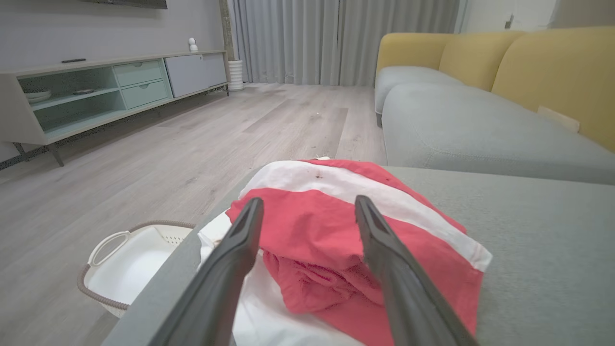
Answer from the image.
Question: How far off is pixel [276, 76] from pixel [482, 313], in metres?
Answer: 4.025 m

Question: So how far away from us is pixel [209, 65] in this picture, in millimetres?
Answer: 2434 mm

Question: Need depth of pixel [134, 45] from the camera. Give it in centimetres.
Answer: 196.5 cm

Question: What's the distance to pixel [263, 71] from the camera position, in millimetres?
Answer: 3721 mm

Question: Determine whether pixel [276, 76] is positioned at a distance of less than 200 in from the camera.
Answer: yes

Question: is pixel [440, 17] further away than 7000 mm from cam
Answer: no

